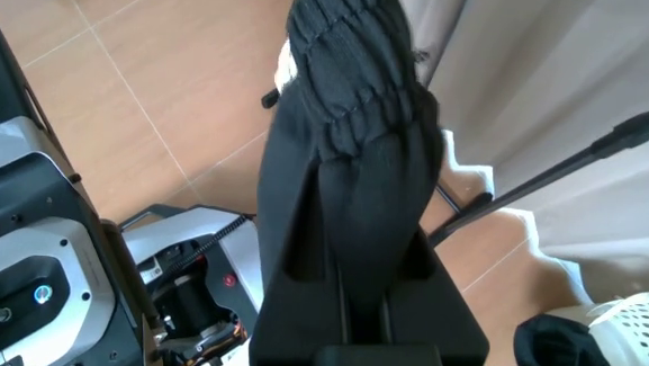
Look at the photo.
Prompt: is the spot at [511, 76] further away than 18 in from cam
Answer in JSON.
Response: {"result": true}

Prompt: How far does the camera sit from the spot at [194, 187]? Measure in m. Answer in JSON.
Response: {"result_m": 1.247}

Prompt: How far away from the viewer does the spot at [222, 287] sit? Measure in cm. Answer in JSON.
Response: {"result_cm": 92.8}

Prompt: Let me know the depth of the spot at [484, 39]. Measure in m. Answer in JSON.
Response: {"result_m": 0.821}

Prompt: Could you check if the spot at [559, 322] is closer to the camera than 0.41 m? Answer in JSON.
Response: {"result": false}

